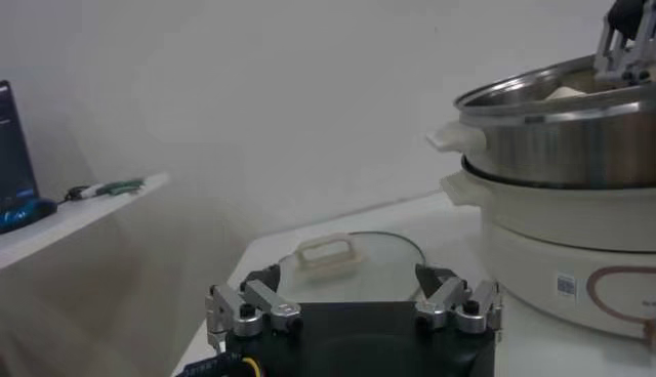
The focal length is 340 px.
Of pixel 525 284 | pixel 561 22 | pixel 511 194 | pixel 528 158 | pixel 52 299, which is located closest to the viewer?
pixel 528 158

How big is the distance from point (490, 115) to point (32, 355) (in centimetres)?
127.2

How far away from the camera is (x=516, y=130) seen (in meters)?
0.281

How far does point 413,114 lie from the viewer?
0.690 metres

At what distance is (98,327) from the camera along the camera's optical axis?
35.06 inches

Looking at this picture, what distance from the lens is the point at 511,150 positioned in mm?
293

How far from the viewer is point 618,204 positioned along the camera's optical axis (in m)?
0.248

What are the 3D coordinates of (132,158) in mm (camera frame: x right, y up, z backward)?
(-441, 74, -743)

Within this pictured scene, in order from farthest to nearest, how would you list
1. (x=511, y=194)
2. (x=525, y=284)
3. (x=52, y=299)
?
(x=52, y=299), (x=525, y=284), (x=511, y=194)

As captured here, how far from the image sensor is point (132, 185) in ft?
1.796

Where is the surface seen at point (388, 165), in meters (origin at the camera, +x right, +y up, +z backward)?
(0.124, 0.056, -0.726)

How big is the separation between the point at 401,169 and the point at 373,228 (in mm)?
157

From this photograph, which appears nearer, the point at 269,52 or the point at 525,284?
the point at 525,284

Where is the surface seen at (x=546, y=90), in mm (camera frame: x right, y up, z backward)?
(292, 137, -452)

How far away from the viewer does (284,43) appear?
65.9cm

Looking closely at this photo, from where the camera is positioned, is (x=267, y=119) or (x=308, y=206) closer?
(x=267, y=119)

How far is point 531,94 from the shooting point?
0.453 m

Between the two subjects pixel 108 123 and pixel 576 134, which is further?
pixel 108 123

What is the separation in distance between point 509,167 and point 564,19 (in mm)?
516

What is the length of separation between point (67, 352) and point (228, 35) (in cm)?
95.6

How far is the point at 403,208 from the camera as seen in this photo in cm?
70.6

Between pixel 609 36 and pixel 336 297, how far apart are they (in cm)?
40.0

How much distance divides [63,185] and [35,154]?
8.7 cm
